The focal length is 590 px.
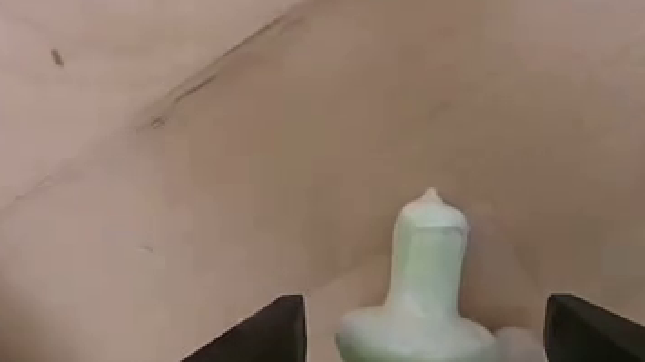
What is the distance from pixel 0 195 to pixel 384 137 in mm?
78

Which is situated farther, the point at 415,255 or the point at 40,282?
the point at 40,282

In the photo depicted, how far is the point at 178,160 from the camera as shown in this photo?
116mm

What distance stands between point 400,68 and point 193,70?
0.04 m

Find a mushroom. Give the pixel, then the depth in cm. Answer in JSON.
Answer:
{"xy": [420, 315], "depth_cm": 10.3}

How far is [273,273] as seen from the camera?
0.400ft

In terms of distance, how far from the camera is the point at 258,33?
106 millimetres

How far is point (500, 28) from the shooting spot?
0.10 meters

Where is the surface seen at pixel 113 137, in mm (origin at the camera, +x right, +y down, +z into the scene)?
(-39, -8, 116)

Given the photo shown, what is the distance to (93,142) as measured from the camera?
11.7 cm

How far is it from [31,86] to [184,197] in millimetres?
34

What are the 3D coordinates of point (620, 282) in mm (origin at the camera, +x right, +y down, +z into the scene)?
(60, 21, 113)

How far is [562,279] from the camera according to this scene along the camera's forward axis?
114mm

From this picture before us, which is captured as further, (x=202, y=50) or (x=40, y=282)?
(x=40, y=282)

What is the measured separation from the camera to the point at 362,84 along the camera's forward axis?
106mm

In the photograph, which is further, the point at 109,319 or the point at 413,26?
the point at 109,319

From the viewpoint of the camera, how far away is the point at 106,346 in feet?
0.44
